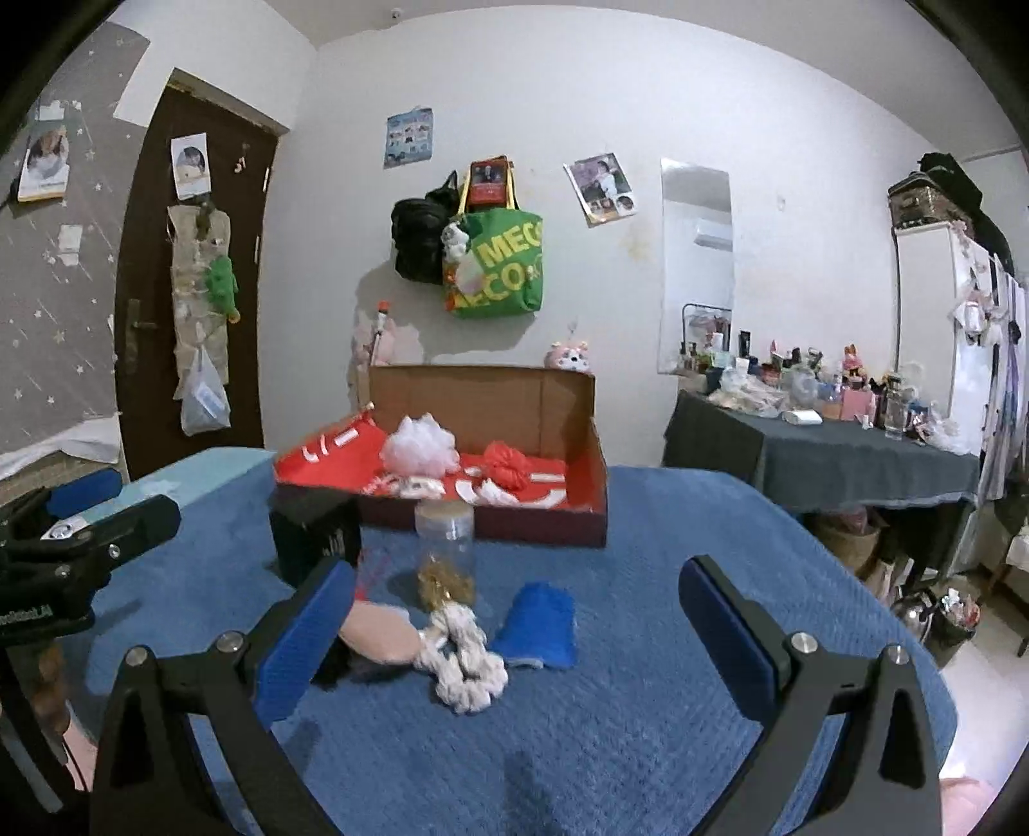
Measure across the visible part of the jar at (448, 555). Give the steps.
True size ~ 3.7 cm
Endpoints: (419, 556), (473, 555)
Size in pixels = sqrt((473 - 419)**2 + (556 - 555)**2) = 54 px
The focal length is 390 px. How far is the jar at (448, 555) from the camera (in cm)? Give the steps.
Depth = focal length * true size / size in pixels = 390 * 3.7 / 54 = 26.7 cm
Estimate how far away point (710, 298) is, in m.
1.304
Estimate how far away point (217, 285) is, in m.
1.095
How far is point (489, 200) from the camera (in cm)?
118.9
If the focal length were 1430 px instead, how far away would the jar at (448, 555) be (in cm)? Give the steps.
Depth = focal length * true size / size in pixels = 1430 * 3.7 / 54 = 98.0 cm
